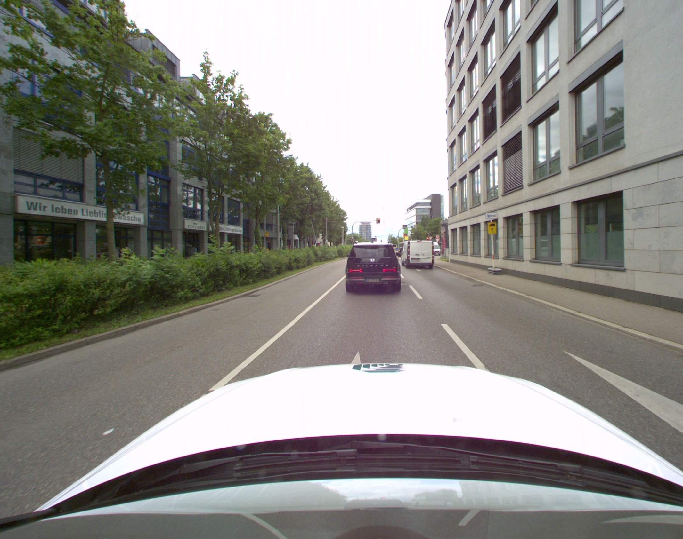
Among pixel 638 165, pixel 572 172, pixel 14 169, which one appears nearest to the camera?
pixel 638 165

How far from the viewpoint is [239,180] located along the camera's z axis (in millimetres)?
23171

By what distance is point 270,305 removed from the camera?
9.05 metres

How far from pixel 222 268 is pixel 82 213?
11.4 meters

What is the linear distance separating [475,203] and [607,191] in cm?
1243

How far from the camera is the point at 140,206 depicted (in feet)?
69.6

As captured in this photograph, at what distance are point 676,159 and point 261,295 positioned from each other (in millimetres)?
11675

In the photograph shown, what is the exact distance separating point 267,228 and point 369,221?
17.8 m

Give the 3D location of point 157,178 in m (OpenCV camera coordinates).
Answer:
(-13.20, -6.56, 23.65)

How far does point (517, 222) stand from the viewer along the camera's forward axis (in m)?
14.1

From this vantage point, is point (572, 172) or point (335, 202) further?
point (335, 202)

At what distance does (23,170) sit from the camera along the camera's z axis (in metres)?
14.7

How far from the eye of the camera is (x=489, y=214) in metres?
14.7

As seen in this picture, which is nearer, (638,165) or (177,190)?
(638,165)

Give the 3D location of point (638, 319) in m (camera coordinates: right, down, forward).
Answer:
(5.73, 0.96, 5.49)

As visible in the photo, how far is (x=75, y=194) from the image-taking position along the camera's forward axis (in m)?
17.1

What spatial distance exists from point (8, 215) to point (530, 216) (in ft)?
70.5

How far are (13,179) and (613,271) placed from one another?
22.3m

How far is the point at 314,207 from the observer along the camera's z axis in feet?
144

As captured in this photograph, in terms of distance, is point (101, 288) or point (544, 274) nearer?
point (101, 288)

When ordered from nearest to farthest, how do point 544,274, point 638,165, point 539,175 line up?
1. point 638,165
2. point 544,274
3. point 539,175

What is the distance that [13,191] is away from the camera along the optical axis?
46.9 feet

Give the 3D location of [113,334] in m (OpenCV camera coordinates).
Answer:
(-4.33, 1.19, 6.59)
